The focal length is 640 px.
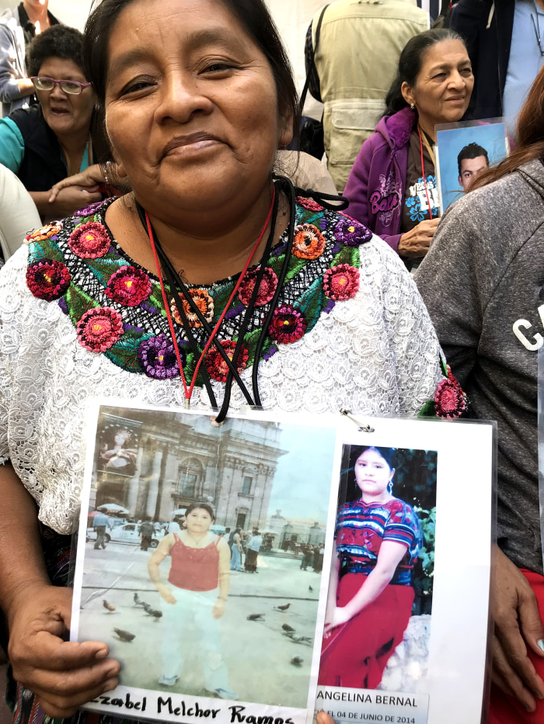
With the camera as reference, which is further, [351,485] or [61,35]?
[61,35]

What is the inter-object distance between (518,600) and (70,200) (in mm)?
2656

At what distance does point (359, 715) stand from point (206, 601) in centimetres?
27

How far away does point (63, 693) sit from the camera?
3.01 feet

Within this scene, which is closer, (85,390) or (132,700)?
(132,700)

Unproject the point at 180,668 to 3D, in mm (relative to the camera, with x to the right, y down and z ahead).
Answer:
(-132, 443, 911)

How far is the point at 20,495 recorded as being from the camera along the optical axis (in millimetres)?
1222

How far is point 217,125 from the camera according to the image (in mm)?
1040

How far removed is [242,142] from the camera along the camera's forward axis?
1058mm

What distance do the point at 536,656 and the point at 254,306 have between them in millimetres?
811

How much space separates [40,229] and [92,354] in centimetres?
32

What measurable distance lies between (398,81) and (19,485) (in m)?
2.70

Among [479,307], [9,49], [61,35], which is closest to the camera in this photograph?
[479,307]

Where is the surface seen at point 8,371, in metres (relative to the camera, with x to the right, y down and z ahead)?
(-0.48, 0.02, 1.16)

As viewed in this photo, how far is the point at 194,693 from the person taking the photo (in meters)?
0.91

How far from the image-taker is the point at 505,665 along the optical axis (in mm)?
1140

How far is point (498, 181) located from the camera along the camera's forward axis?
4.71 feet

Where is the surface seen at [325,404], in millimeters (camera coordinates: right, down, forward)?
(93, 74, 1105)

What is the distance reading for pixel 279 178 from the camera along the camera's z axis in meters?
1.33

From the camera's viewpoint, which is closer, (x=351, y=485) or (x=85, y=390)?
(x=351, y=485)

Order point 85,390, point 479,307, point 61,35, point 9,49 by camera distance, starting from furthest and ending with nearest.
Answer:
1. point 9,49
2. point 61,35
3. point 479,307
4. point 85,390

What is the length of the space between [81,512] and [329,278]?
0.59 m

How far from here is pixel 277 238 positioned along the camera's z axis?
4.04 feet
